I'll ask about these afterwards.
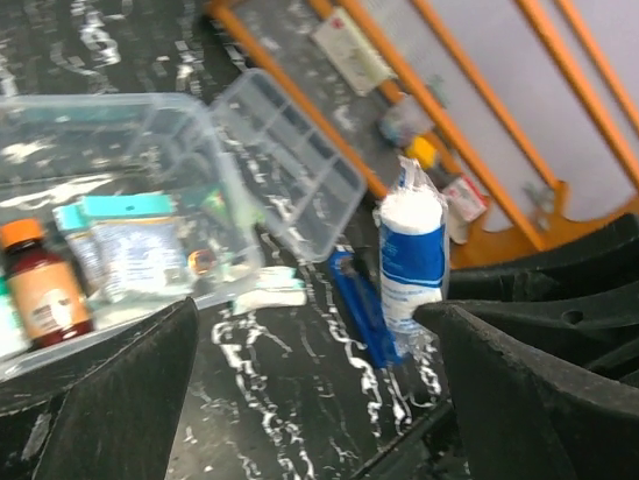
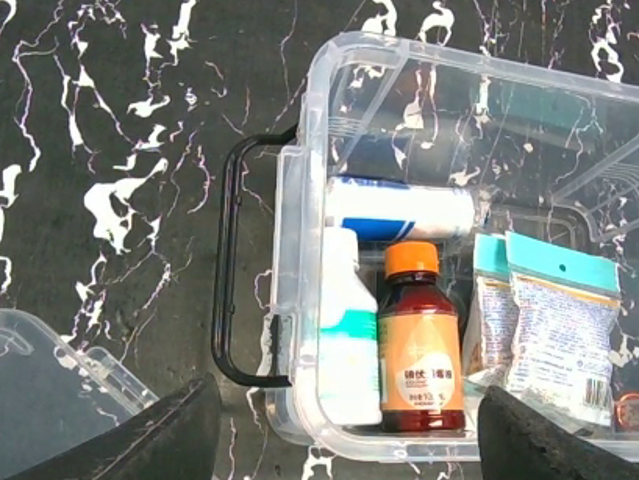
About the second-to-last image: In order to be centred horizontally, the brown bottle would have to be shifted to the right.
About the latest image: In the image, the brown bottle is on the right.
